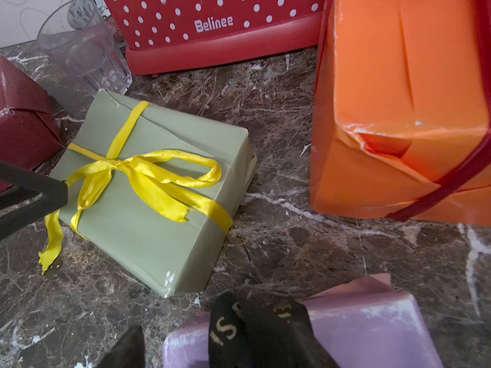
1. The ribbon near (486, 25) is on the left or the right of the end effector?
right
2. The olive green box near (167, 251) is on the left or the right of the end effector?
left
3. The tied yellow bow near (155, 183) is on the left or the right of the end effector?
left
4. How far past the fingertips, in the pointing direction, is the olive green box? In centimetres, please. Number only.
7.4
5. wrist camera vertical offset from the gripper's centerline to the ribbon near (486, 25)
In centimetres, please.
up by 10.9
